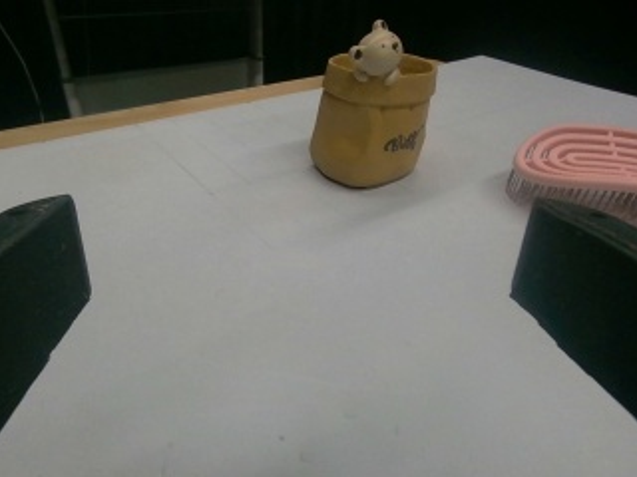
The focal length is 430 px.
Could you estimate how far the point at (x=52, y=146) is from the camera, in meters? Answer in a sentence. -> In camera coordinates, the point at (x=52, y=146) has a depth of 0.333 m.
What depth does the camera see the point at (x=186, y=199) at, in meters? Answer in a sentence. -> The distance between the camera and the point at (x=186, y=199) comes out to 0.283 m.
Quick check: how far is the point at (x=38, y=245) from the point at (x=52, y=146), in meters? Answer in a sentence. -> The distance of the point at (x=38, y=245) from the point at (x=52, y=146) is about 0.326 m.
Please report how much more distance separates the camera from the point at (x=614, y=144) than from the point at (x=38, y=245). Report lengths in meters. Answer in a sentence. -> The offset in depth of the point at (x=614, y=144) relative to the point at (x=38, y=245) is 0.244 m.
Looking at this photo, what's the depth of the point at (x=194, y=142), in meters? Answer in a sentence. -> The camera sees the point at (x=194, y=142) at a depth of 0.360 m.
